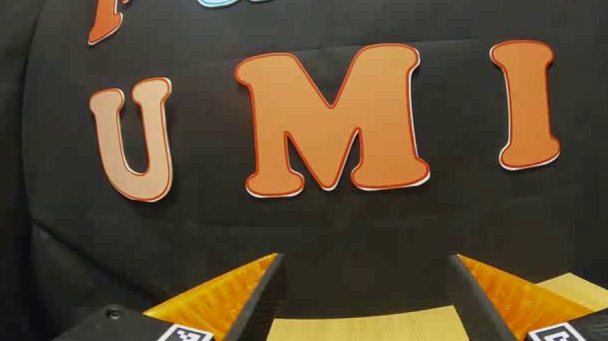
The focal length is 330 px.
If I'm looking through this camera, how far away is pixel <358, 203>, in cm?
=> 53.1 cm
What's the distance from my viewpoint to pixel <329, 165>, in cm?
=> 51.0 cm
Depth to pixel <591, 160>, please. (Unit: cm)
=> 44.2 cm
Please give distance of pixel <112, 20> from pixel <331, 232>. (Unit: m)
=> 0.664 m
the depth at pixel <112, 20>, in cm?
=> 53.4 cm
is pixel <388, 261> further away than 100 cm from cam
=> No
